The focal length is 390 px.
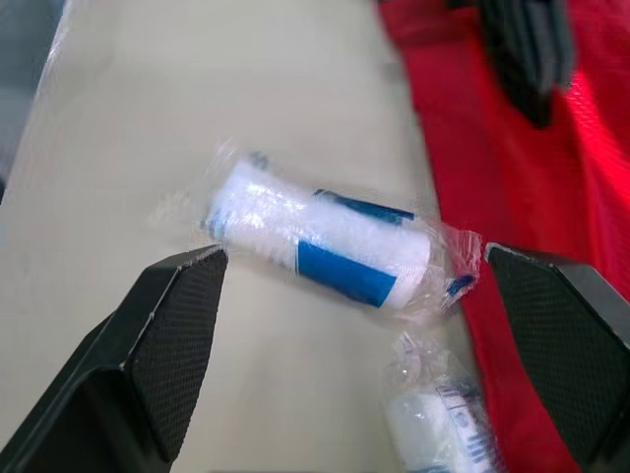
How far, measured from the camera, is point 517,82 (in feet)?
0.53

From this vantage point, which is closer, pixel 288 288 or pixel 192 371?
pixel 192 371

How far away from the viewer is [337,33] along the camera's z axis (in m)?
0.20

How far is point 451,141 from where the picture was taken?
0.560ft

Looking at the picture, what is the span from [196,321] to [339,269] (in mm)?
64

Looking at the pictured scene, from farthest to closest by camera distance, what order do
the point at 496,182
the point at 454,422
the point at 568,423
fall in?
the point at 496,182
the point at 454,422
the point at 568,423

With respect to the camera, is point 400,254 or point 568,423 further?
point 400,254

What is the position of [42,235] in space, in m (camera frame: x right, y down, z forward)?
(-0.100, -0.001, 0.138)

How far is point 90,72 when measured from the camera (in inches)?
6.69

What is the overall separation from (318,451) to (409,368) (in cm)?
4.1

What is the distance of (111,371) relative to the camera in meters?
0.05

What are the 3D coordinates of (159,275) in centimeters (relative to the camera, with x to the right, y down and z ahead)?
(-2.9, 0.7, 7.1)

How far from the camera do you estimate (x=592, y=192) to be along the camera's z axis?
5.82 inches

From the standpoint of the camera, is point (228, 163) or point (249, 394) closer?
point (249, 394)

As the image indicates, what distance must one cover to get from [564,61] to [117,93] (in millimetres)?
187

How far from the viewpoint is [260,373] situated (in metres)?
0.13

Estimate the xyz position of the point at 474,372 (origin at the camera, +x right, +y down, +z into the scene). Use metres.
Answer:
(0.056, 0.048, 0.135)

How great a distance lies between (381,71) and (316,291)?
11.5 centimetres

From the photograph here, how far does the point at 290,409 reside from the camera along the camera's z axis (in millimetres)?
123

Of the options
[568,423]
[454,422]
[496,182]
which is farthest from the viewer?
[496,182]

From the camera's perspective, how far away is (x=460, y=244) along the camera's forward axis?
15.1 cm

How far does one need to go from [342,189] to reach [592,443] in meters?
0.12

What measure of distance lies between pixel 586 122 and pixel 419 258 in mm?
106
